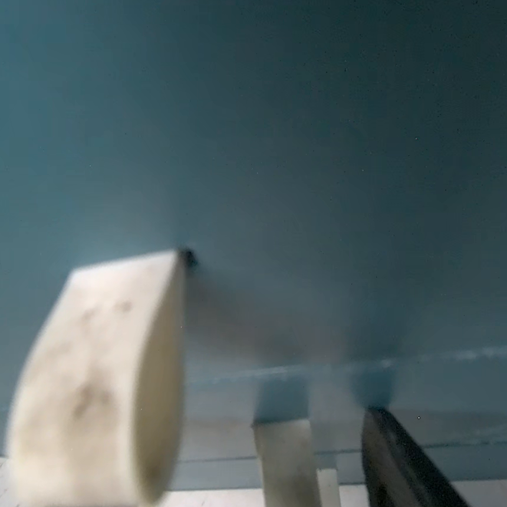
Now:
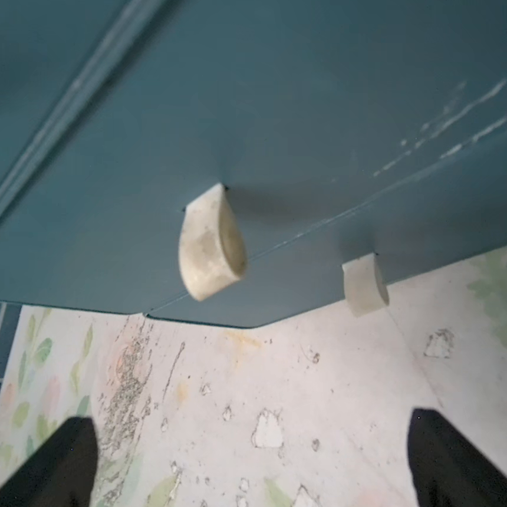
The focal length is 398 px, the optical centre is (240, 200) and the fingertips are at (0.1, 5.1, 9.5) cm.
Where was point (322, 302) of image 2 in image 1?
[241, 484]
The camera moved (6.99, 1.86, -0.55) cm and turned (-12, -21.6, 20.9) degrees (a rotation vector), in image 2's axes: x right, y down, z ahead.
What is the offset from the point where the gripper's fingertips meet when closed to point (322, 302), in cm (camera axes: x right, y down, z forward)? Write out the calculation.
Same point in image 1: (241, 484)
Lens distortion: small
Corrected for the turn = (241, 484) rotated by (12, 21.6, -20.9) degrees = (477, 353)
Shift in x = 477 - 322 = 155 px
Pixels from centre = 477 - 240 = 237 px
Depth = (focal length × move right - pixels from centre × move ahead) / shift = (398 × 6.99 - 237 × (-0.55)) / 155 = (2782.02 - (-130.35)) / 155 = 2912.37 / 155 = 18.8 cm
Right of the camera ≈ 3.9 cm
Down from the camera ≈ 4.5 cm
From the fingertips = (right, down, depth) - fingertips = (3.9, 4.5, 18.8) - (0.1, 5.1, 9.5) = (3.8, -0.6, 9.3) cm
Between the fingers? no
